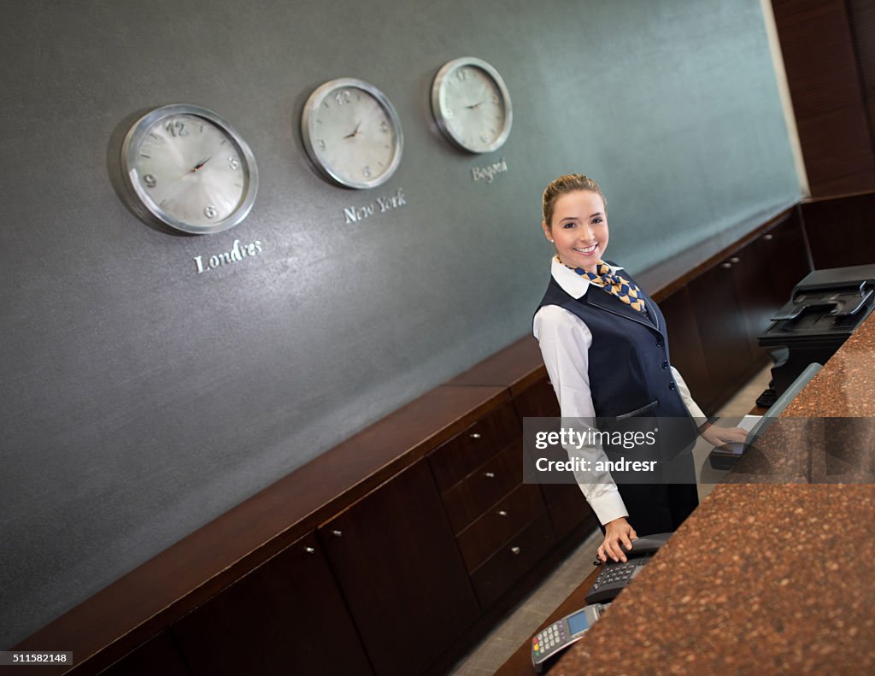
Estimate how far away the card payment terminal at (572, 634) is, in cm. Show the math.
Endpoints: (534, 668), (610, 603)
True span: about 19.9 cm
Span in the image = sqrt((610 - 534)^2 + (668 - 603)^2) = 100 px
Focal length: about 750 px
Depth = focal length * true span / span in the image = 750 * 19.9 / 100 = 149.2 cm
